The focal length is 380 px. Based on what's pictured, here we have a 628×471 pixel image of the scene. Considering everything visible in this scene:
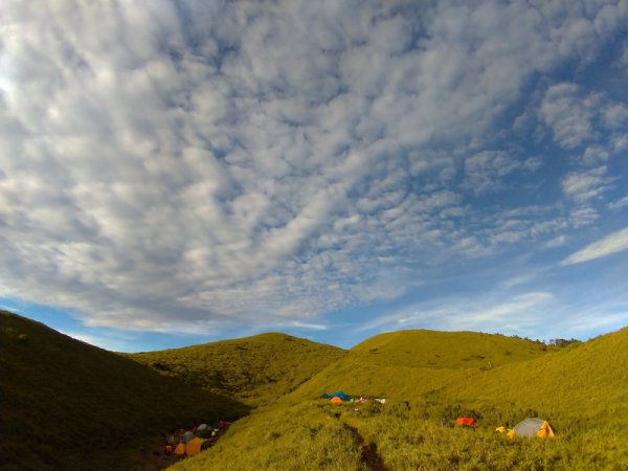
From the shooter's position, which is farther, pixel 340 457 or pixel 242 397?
pixel 242 397

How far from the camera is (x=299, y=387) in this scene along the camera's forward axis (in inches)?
2515

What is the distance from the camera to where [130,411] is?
3778 centimetres

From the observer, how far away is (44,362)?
124 feet

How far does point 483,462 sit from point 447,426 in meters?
6.33

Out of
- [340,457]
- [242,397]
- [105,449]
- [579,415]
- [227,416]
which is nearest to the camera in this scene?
[340,457]

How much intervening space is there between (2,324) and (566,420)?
50900 millimetres

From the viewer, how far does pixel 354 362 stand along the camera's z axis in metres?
67.2

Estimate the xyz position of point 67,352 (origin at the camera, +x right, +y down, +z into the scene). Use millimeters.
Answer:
(-28409, 13451, 43906)

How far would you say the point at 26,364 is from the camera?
35.2 meters

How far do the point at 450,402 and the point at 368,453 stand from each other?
53.6 ft

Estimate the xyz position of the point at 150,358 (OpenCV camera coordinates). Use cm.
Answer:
(-2953, 2217, 6869)

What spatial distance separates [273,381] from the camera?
6850cm

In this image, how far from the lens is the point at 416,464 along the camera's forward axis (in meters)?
15.3

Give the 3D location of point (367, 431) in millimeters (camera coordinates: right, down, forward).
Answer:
(2978, 10843, 21047)

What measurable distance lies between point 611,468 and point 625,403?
1208 centimetres

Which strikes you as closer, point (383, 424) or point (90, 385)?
point (383, 424)

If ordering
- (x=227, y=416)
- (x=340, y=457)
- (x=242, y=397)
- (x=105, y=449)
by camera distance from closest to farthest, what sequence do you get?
(x=340, y=457), (x=105, y=449), (x=227, y=416), (x=242, y=397)

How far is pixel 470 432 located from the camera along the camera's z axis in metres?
18.4

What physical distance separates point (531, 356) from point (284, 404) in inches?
1542

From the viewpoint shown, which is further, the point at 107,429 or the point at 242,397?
the point at 242,397

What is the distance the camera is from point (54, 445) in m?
25.7

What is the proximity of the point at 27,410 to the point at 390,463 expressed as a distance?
26942 mm
